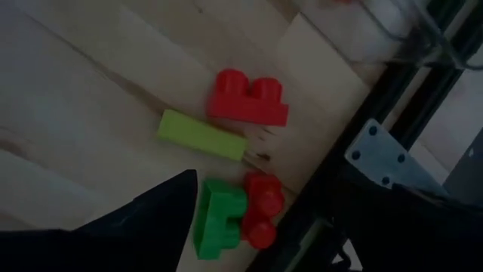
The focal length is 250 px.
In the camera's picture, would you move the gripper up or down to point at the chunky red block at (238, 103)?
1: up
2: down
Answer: 1
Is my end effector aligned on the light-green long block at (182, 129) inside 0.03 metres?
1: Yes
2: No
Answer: 2
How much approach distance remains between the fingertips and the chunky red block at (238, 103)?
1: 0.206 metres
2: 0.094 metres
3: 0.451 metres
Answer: 2
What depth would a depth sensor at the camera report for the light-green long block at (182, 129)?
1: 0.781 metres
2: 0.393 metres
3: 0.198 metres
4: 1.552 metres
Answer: 3
